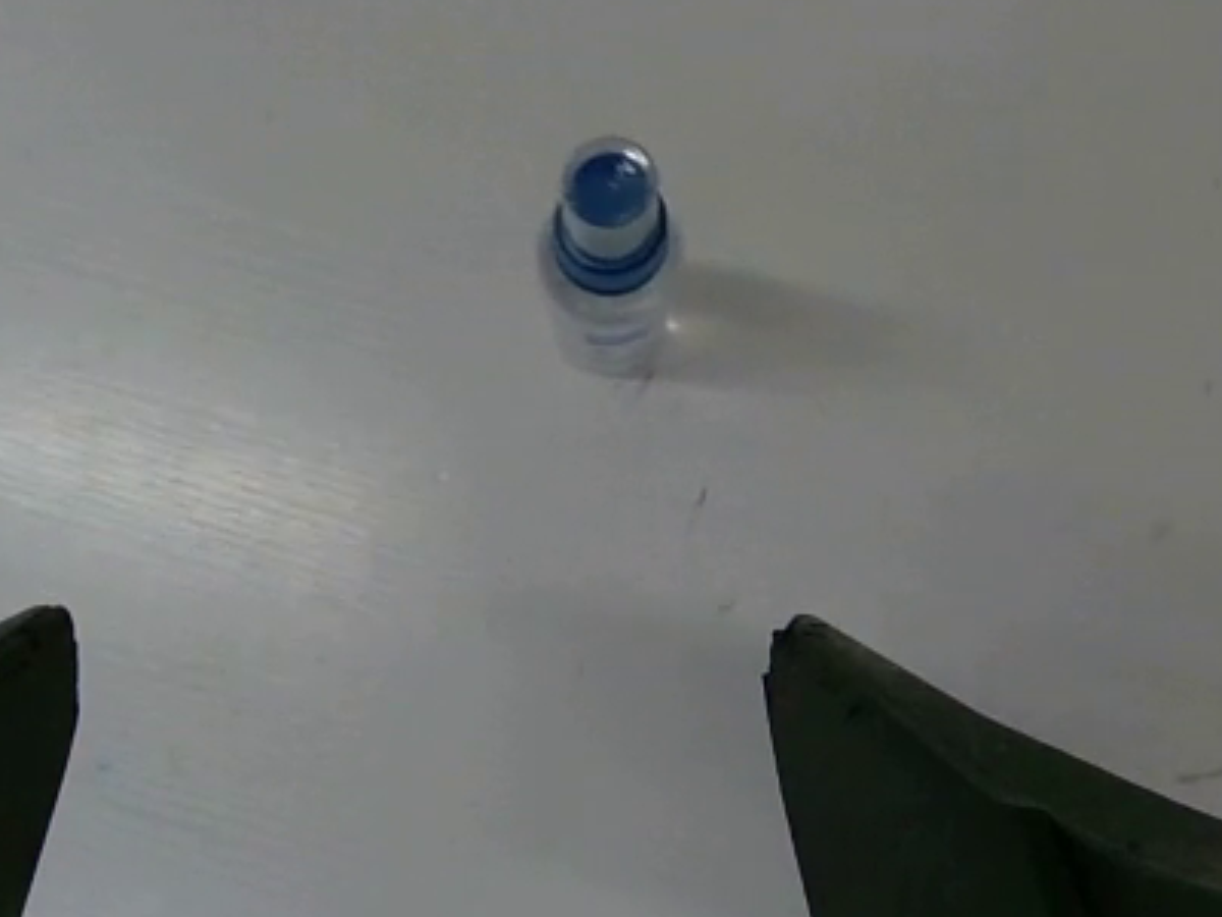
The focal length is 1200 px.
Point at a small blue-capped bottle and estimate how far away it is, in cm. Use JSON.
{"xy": [609, 249], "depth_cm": 22.0}
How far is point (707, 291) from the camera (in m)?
0.330
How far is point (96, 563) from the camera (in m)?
0.346
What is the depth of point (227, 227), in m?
0.346
